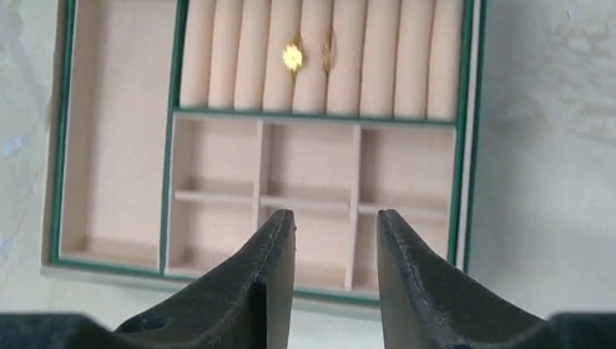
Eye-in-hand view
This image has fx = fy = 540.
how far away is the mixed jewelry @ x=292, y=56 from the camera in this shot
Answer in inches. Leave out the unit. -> 10.4
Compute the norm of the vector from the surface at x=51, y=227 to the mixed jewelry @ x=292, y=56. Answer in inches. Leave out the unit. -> 6.4
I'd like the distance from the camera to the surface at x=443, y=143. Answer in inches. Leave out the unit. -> 10.0
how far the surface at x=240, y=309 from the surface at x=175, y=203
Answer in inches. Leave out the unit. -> 8.4
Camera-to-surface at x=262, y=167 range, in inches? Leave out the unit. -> 10.8
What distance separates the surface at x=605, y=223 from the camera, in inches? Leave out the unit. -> 11.1
